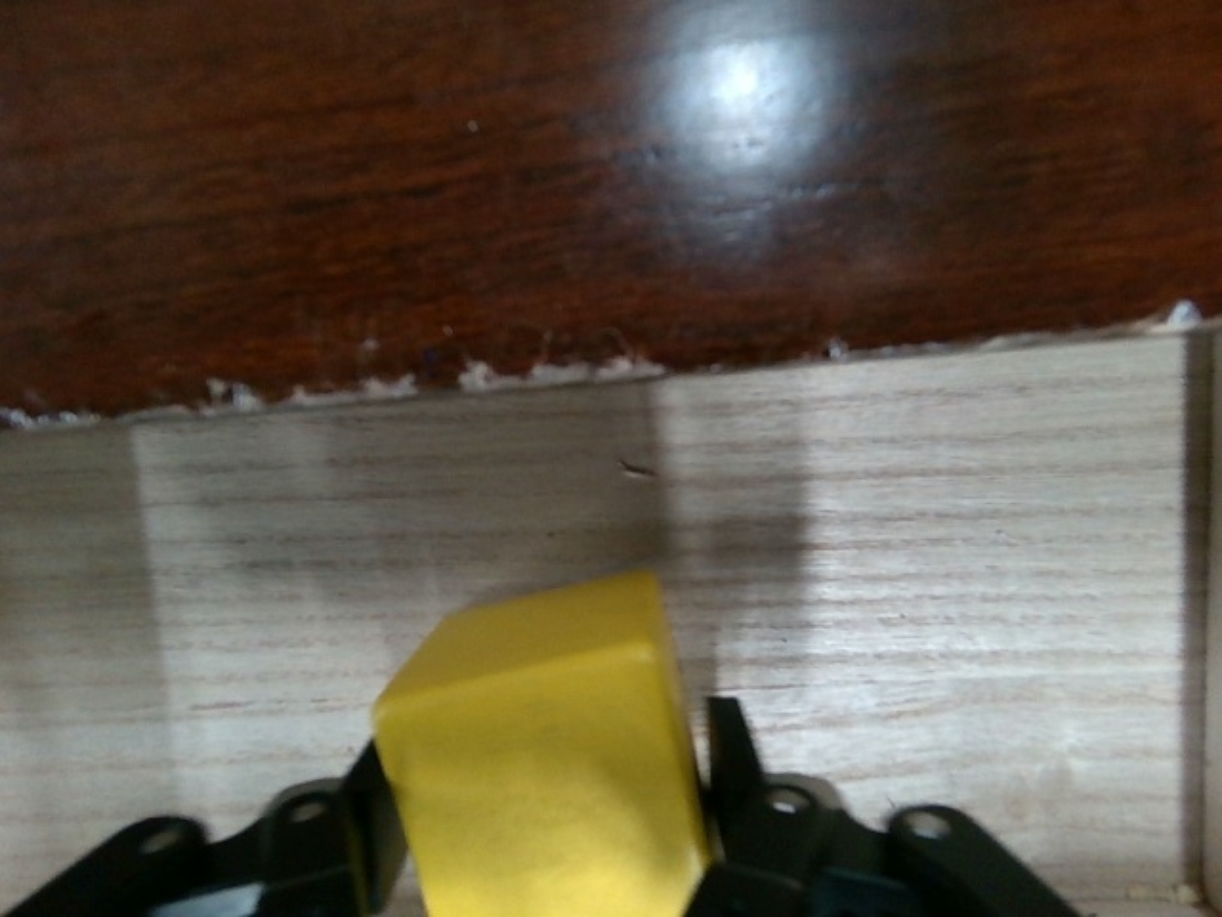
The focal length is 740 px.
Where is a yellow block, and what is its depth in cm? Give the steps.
Location: (531, 736)
Endpoints: (398, 801), (687, 737)
Apparent size = sqrt((687 - 398)^2 + (801 - 737)^2) = 296 px
True size: about 4.8 cm
Distance from the camera = focal length * true size / apparent size = 740 * 4.8 / 296 = 12.0 cm
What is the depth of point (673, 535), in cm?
15.4
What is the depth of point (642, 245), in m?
0.07
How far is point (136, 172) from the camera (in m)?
0.07
